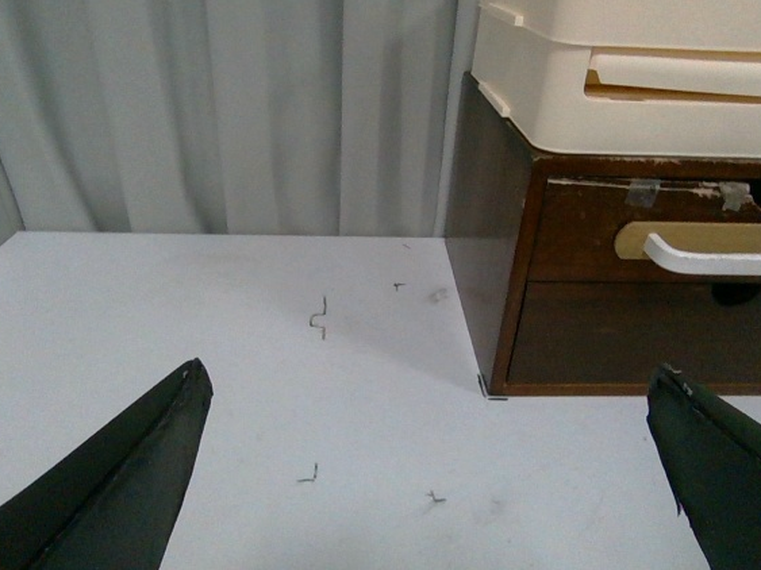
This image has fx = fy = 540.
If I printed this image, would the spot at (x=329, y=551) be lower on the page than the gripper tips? yes
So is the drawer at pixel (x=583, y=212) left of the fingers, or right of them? right
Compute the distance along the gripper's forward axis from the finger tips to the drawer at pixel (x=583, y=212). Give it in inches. 10.0 inches
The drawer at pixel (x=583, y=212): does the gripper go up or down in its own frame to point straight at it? down
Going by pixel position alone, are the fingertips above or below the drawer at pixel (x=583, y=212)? below
